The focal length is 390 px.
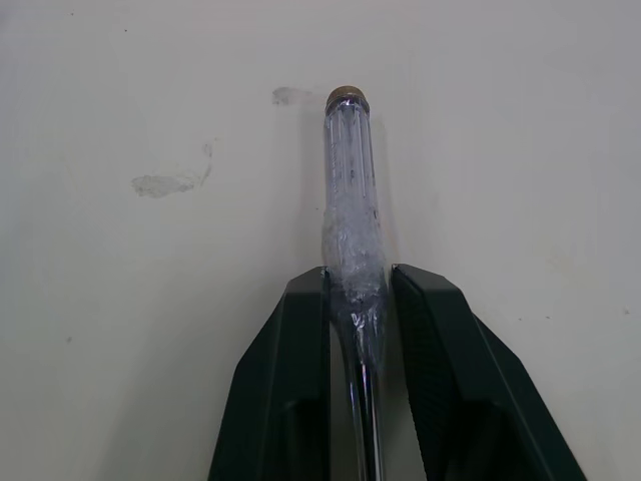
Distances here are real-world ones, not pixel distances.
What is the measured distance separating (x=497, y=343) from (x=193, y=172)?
0.295 ft

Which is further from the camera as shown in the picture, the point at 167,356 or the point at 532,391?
the point at 167,356

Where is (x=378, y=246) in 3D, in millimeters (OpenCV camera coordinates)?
(13, 1, 94)

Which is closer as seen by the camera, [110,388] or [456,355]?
[456,355]

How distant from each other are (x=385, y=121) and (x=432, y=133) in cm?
1.5

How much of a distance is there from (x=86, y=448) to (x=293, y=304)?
55mm

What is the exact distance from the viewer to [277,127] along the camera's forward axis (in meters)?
0.12

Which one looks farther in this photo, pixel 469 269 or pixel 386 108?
pixel 386 108

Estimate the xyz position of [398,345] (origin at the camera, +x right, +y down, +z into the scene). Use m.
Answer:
(0.018, 0.024, 0.093)

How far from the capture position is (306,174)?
0.11 m

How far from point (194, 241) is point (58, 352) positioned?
0.04m

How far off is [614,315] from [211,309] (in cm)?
9.8

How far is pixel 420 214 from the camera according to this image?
10.7 cm

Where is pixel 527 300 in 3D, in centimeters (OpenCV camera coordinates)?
(5.1, 1.4, 9.7)

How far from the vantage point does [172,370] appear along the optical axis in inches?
3.54

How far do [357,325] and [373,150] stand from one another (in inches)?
2.21

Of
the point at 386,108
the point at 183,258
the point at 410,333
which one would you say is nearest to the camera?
the point at 410,333

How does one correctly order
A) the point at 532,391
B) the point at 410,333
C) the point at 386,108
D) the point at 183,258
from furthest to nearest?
1. the point at 386,108
2. the point at 183,258
3. the point at 410,333
4. the point at 532,391

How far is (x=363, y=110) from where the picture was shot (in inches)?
4.49

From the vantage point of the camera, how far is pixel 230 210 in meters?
0.11

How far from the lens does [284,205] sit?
0.11m

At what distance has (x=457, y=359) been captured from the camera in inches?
2.48

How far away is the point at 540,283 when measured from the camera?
99 millimetres
